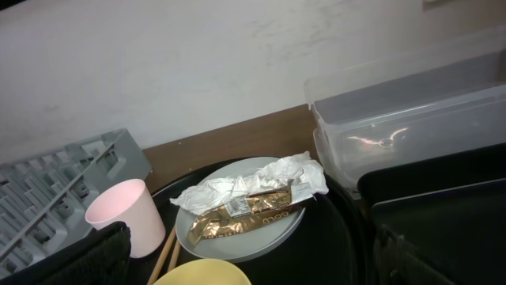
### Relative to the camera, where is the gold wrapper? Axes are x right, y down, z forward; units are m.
(-0.001, 0.084, 0.307)

